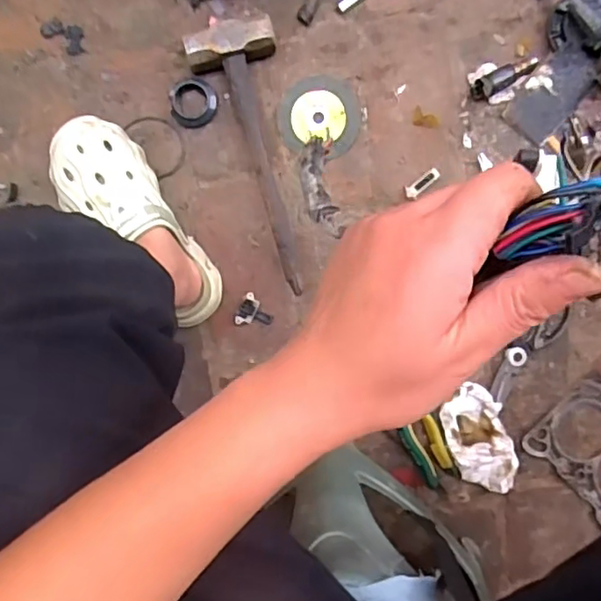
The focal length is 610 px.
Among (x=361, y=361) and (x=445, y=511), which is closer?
(x=361, y=361)

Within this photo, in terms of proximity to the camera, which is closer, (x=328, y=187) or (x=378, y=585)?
(x=378, y=585)

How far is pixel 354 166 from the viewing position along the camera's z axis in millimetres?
767

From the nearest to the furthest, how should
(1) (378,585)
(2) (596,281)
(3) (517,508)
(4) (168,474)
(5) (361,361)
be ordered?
(2) (596,281)
(5) (361,361)
(4) (168,474)
(1) (378,585)
(3) (517,508)

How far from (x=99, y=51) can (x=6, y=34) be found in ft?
0.365

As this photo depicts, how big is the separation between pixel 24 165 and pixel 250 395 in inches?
24.61

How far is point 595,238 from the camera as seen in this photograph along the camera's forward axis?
0.686ft

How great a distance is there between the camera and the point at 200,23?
28.90 inches

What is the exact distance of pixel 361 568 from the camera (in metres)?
0.515

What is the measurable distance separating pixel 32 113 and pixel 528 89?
606mm

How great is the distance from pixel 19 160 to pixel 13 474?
57.7 cm

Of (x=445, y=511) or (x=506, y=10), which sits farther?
(x=445, y=511)

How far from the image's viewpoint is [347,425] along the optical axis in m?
0.242

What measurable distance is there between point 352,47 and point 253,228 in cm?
25.2

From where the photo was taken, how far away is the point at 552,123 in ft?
2.483

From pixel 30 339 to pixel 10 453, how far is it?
5.5 cm

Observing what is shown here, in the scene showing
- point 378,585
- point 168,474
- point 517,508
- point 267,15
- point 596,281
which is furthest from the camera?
point 517,508

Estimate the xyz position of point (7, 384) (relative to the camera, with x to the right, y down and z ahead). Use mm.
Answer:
(-135, 39, 284)

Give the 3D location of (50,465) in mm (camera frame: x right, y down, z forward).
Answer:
(-117, 77, 288)

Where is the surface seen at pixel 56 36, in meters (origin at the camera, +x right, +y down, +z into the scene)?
(-0.294, -0.319, 0.739)

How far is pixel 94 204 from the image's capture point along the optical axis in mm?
676

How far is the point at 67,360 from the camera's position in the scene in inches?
12.08

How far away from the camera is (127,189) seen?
67.7cm
